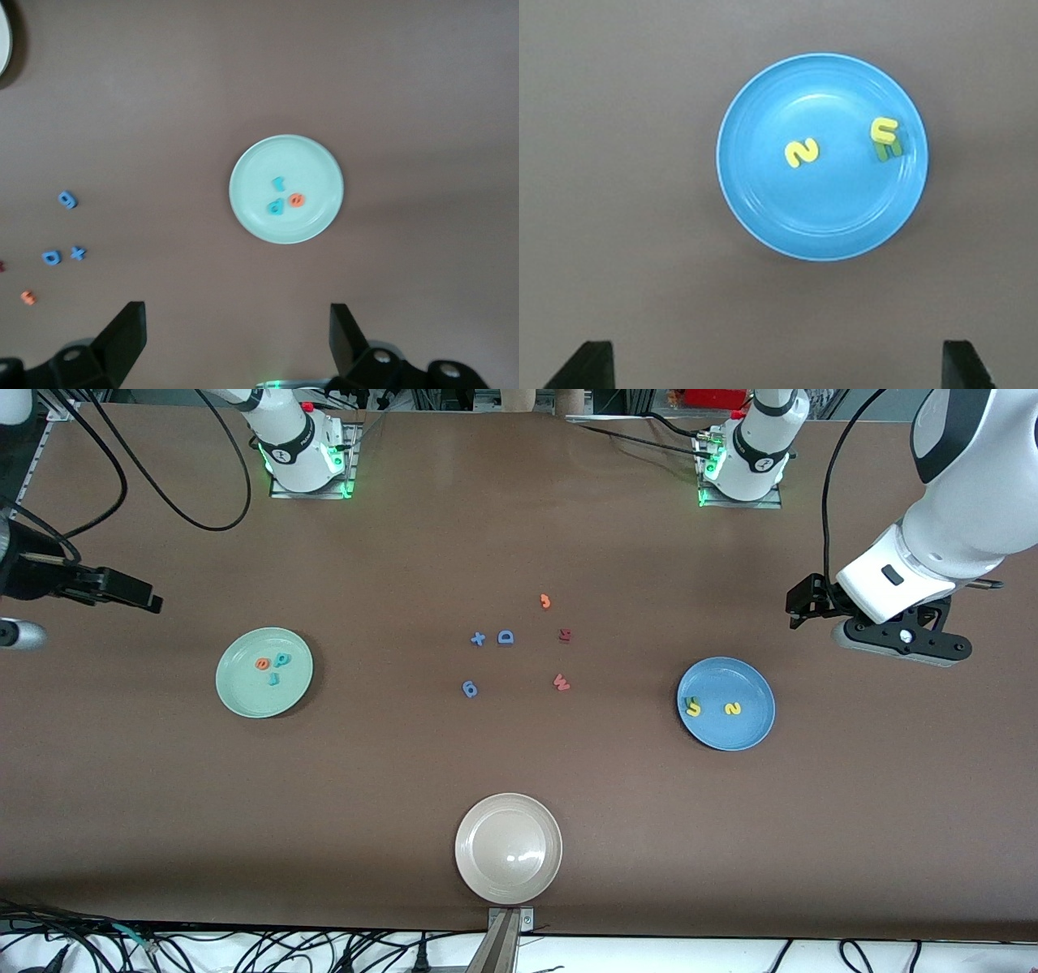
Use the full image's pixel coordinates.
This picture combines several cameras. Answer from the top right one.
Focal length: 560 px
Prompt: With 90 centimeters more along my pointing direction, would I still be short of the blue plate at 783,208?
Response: no

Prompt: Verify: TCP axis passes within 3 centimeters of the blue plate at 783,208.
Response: no

